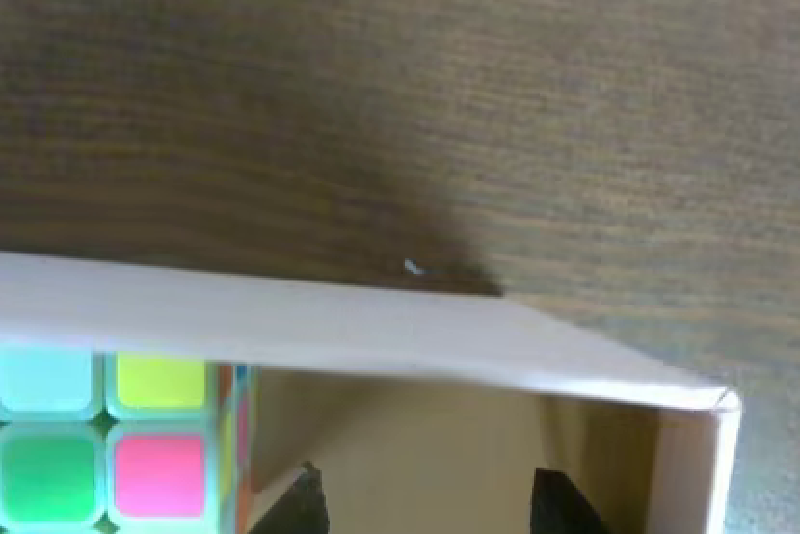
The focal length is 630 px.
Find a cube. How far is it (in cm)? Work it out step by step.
Position in the image: (45, 455)
Opposite edges: (47, 425), (47, 529)
Apparent span = 529 - 425 = 104 px
True span ≈ 1.8 cm
Depth = focal length * true span / apparent span = 630 * 1.8 / 104 = 10.9 cm
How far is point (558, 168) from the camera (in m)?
0.170
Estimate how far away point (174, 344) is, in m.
0.069
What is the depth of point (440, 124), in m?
0.166
